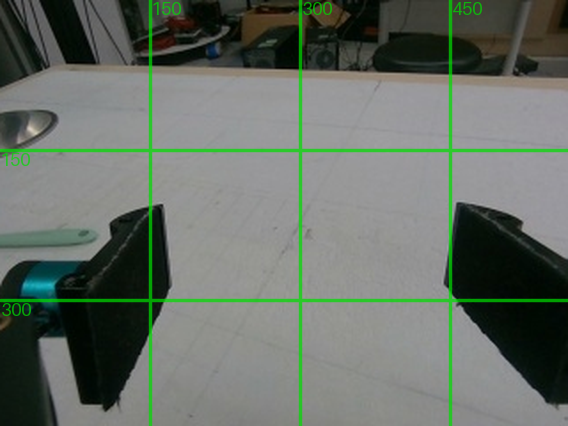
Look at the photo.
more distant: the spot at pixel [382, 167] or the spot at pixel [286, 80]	spot at pixel [286, 80]
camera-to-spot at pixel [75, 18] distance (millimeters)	1361
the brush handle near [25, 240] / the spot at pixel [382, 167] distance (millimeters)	290
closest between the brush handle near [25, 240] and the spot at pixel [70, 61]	brush handle near [25, 240]
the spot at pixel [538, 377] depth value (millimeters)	72
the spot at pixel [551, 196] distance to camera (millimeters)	280
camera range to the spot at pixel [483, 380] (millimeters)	181
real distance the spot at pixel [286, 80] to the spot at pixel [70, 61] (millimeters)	1279
